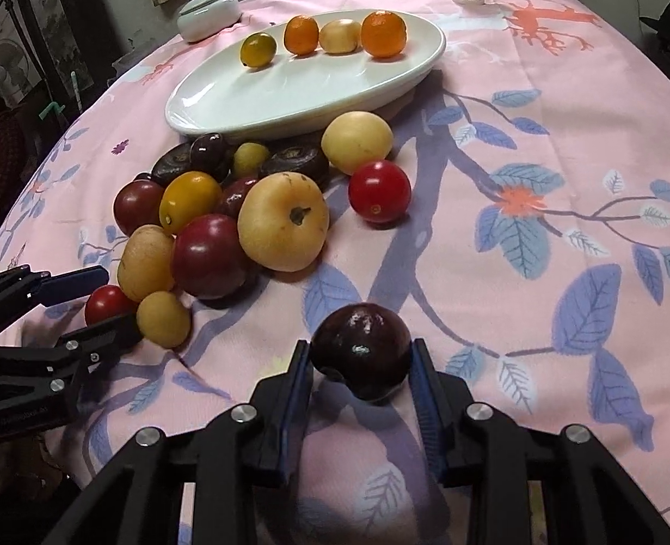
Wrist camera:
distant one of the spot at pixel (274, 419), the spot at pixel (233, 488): The spot at pixel (274, 419)
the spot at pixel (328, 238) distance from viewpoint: 16.7 cm
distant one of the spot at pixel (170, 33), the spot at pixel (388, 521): The spot at pixel (170, 33)
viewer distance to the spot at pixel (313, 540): 7.7 cm
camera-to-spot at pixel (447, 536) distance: 7.4 cm
